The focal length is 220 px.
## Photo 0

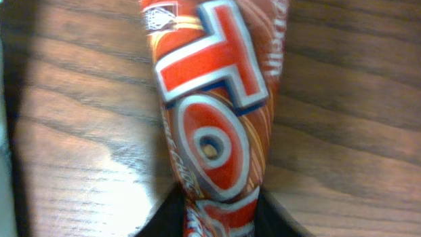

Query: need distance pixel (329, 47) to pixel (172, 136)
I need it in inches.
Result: 3 inches
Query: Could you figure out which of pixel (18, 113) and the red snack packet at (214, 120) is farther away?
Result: Pixel (18, 113)
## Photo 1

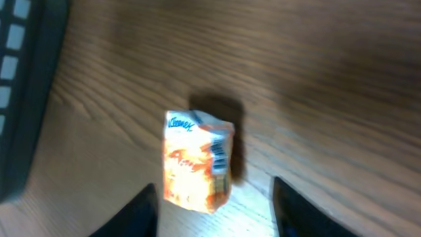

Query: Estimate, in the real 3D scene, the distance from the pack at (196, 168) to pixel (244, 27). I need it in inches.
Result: 5 inches
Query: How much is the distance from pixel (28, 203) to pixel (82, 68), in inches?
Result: 9 inches
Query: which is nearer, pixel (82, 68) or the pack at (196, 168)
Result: The pack at (196, 168)
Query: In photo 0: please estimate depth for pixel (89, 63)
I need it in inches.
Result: 4 inches
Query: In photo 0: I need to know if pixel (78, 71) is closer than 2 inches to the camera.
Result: No
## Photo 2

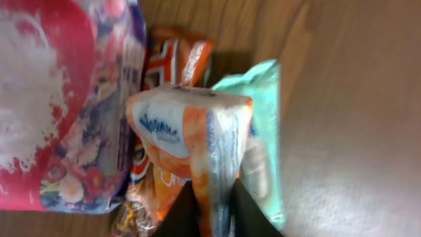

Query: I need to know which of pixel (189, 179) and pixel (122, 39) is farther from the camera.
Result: Pixel (122, 39)
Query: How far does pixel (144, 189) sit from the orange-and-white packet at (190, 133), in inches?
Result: 3 inches
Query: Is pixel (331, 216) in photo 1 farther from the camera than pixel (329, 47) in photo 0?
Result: Yes
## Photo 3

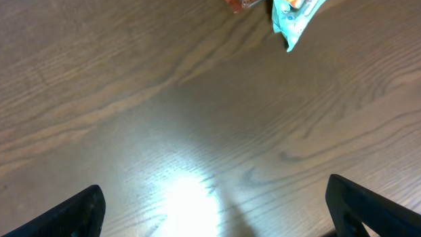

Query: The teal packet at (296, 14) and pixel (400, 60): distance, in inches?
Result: 9 inches
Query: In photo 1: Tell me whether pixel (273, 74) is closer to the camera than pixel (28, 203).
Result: Yes
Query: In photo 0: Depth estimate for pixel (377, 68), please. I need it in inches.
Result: 4 inches
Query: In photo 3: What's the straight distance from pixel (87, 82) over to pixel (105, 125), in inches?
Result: 3 inches
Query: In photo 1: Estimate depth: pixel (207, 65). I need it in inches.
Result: 8 inches
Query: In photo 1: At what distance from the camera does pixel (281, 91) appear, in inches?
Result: 7 inches
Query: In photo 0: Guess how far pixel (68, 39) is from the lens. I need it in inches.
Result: 3 inches
